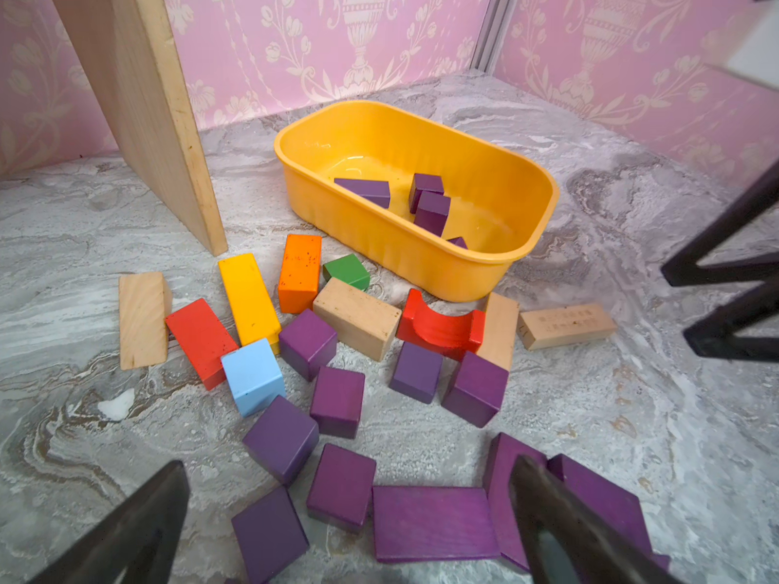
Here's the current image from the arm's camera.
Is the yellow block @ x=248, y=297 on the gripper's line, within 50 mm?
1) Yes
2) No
2)
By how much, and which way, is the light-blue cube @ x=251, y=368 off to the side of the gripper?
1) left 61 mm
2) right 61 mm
1)
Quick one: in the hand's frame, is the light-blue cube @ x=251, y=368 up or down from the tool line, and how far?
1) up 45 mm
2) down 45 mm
2)
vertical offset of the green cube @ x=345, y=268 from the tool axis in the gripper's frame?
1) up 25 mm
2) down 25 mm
2)
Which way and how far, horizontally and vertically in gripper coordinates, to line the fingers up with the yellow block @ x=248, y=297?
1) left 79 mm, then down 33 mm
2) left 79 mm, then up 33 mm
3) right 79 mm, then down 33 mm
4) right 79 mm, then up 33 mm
1)
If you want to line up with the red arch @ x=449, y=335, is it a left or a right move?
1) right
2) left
1)
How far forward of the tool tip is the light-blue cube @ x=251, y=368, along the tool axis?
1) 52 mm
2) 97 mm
2)
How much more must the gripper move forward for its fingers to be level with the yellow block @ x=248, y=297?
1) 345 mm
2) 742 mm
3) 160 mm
3)
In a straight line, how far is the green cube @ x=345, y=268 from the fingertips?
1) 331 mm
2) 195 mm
2)
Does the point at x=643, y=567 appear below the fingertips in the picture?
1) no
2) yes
2)
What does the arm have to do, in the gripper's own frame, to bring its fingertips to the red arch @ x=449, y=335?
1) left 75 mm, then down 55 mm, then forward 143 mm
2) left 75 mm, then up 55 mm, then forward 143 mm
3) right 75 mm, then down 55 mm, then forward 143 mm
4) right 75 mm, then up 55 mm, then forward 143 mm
3)
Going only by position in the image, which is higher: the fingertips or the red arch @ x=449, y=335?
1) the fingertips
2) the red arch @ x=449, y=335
2)
